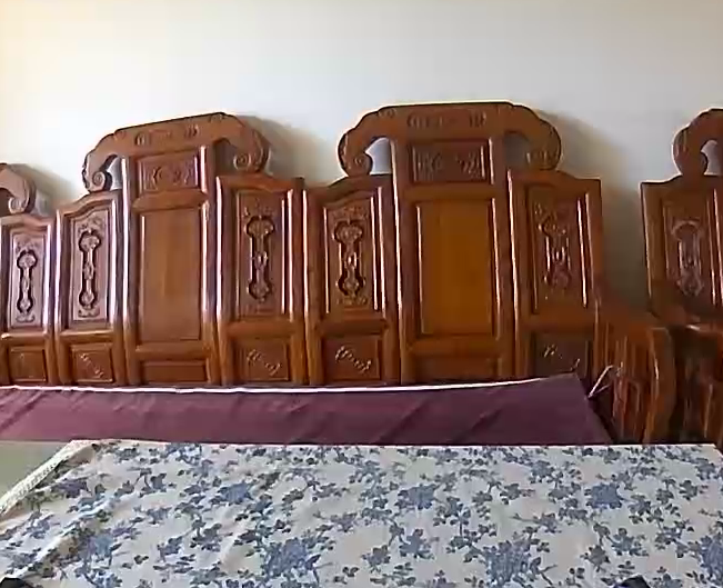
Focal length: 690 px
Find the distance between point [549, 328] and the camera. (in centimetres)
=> 153.5 cm
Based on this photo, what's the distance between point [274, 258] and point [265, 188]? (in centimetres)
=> 17.7 cm
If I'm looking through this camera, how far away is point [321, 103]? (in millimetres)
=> 1664 mm
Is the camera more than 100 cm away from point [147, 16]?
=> Yes
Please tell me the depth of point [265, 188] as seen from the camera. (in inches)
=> 65.7 in
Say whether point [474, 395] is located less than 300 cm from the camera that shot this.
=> Yes
